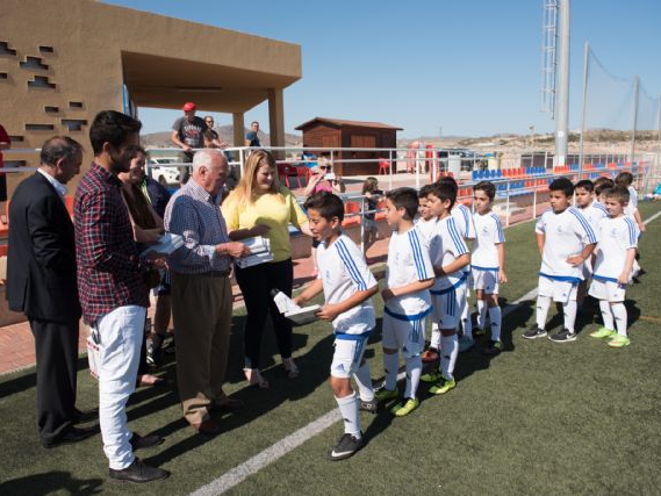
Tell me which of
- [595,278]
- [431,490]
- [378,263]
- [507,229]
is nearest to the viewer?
[431,490]

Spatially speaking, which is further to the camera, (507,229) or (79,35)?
(507,229)

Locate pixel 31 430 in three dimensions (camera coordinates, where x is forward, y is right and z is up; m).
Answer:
(3.41, -2.03, -1.24)

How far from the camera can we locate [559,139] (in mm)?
20545

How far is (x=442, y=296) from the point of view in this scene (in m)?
3.91

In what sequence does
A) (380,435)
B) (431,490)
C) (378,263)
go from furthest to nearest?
(378,263) > (380,435) > (431,490)

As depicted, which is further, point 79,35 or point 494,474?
point 79,35

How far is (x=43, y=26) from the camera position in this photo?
363 inches

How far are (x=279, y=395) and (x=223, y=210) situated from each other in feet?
4.86

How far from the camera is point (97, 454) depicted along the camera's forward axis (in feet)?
10.2

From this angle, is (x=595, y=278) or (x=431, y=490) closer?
(x=431, y=490)

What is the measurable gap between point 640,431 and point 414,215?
2000 millimetres

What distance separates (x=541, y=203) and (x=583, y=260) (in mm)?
15479

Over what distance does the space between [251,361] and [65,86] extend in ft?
26.8

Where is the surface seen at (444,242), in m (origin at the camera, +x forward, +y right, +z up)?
(3.92, 0.89, 0.05)

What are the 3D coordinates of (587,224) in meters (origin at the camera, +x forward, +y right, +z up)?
(4.46, 2.29, 0.21)

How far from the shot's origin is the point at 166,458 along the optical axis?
304 cm

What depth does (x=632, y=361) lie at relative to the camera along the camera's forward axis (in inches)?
169

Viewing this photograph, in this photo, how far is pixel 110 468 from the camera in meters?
2.78

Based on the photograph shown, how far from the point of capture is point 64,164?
2971mm

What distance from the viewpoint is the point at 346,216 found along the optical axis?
980 cm

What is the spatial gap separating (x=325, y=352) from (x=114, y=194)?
8.87ft

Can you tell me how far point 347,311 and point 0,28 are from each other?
363 inches
